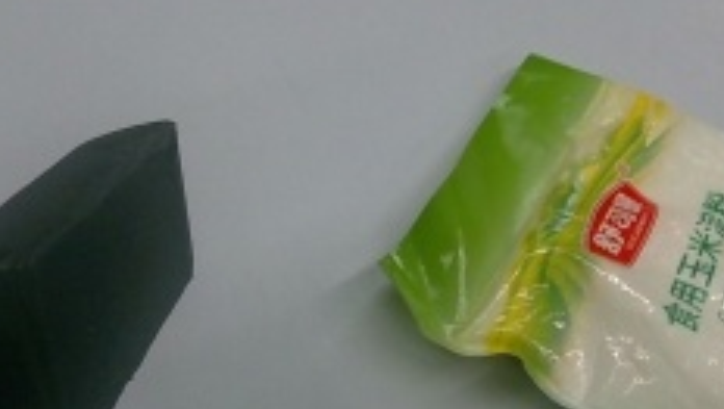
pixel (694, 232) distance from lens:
221mm
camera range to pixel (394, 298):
217mm
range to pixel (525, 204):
223mm
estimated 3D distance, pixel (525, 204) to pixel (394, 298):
54mm
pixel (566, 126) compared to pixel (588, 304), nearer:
pixel (588, 304)
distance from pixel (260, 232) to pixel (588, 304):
107mm
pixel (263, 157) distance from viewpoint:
246mm
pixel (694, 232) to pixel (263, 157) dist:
152mm
